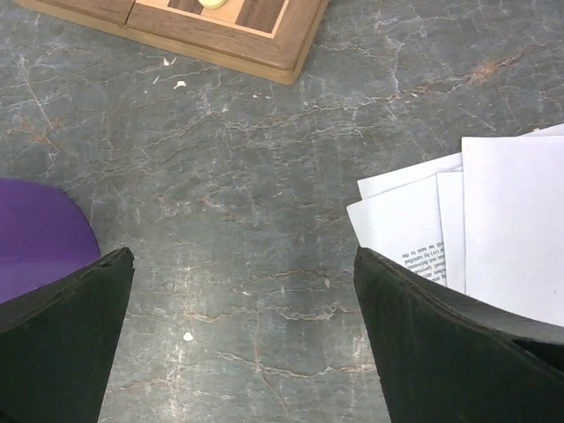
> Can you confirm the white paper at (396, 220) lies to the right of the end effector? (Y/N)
Y
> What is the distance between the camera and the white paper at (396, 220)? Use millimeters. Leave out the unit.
269
